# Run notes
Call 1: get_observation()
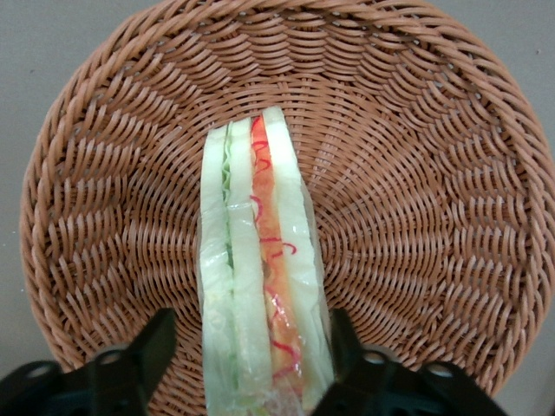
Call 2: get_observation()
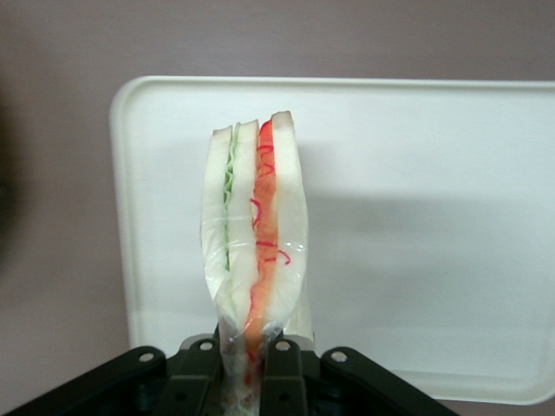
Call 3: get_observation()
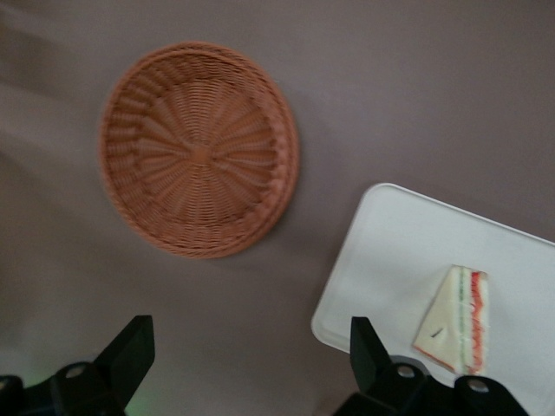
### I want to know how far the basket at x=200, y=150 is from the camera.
Around 49.6 cm.

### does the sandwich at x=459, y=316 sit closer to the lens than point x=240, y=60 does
no

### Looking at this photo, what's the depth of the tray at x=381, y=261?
Its depth is about 49.5 cm.

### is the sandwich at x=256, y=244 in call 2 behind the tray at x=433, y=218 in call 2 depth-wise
no

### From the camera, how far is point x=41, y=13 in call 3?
51.9 cm or so.

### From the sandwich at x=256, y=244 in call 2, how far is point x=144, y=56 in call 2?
Best guess: 20.7 cm.

